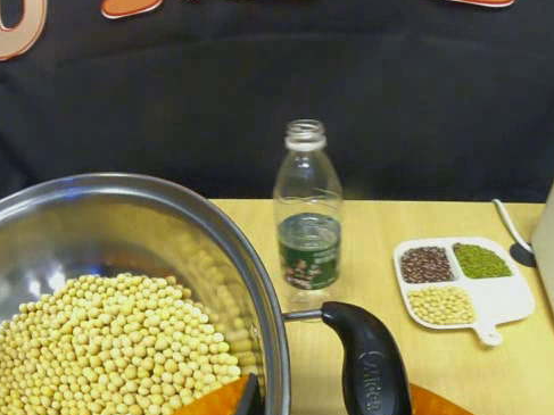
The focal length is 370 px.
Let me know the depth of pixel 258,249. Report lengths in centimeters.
49.4 centimeters
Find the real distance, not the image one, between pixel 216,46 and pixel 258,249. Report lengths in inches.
14.1 inches
